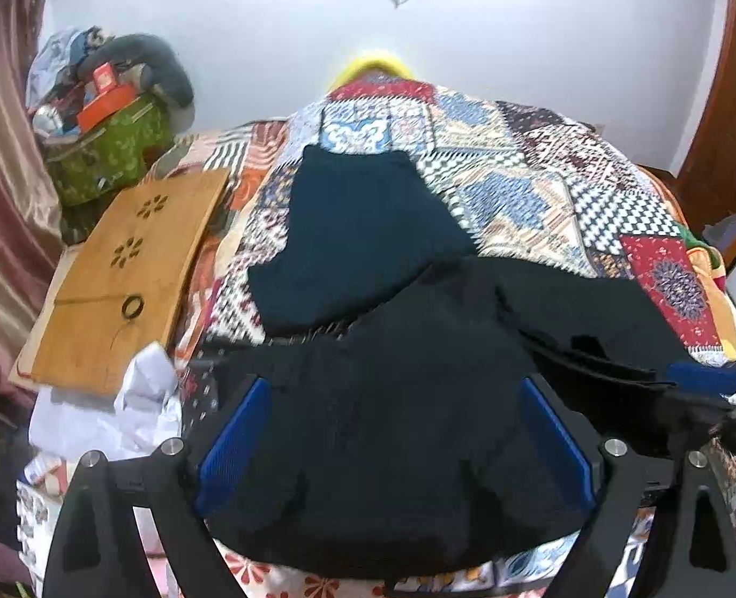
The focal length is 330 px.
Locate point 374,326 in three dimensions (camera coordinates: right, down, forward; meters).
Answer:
(0.005, 0.023, 0.283)

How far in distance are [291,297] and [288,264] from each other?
0.050 meters

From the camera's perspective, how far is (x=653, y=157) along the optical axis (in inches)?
57.16

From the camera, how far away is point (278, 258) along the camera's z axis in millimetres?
394

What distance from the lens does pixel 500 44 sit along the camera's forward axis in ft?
3.497

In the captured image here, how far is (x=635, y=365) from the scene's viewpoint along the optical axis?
20.8 cm

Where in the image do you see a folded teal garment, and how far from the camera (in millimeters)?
(360, 233), 409 millimeters

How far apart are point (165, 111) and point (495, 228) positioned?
1.618 m

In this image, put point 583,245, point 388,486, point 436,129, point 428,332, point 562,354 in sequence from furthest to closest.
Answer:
point 436,129
point 583,245
point 428,332
point 562,354
point 388,486

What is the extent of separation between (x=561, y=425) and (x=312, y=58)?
60.32 inches

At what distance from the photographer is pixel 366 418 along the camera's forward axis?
8.84 inches

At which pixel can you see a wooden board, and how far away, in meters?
[125, 276], 0.445 meters

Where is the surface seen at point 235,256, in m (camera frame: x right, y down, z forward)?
(-0.170, -0.053, 0.394)

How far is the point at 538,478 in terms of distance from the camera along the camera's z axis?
15.4 centimetres

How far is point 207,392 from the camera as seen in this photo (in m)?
0.280

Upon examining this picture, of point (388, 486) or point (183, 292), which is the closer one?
point (388, 486)

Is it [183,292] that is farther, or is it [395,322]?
[183,292]

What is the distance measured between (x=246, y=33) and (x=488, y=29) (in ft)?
3.470

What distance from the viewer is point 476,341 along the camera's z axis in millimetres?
237

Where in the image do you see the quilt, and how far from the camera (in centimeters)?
(542, 180), 41.3 centimeters
